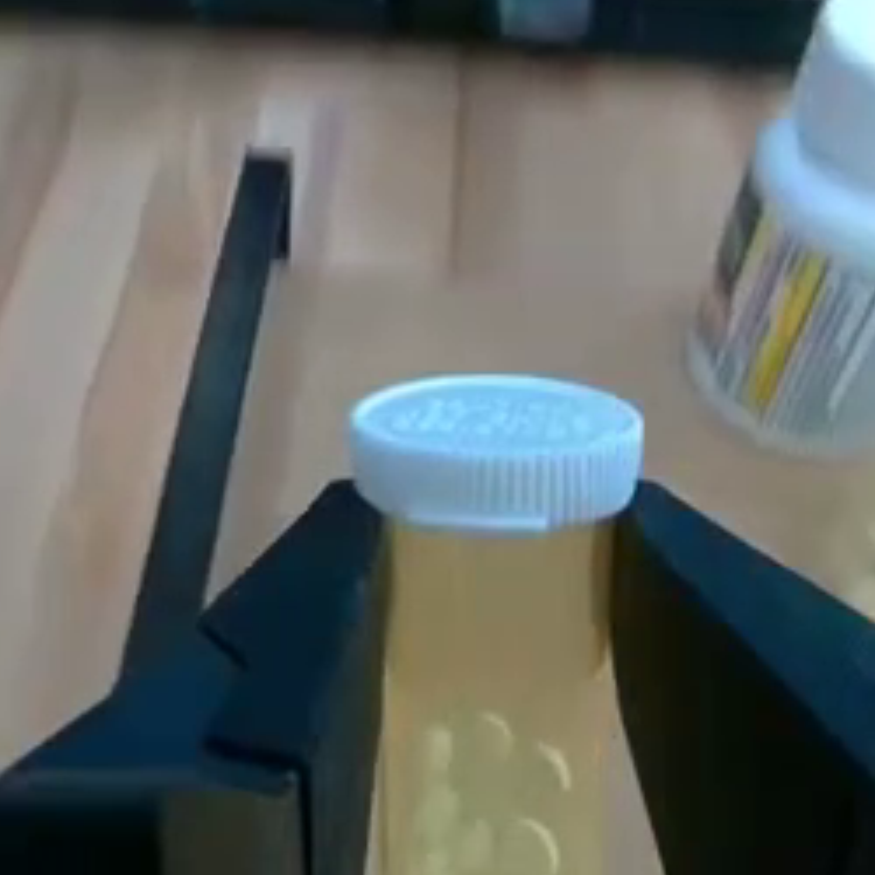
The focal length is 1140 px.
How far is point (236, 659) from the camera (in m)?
0.070
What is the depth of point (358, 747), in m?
0.077
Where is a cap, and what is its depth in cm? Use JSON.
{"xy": [484, 449], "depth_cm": 9.5}
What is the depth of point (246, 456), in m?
0.245
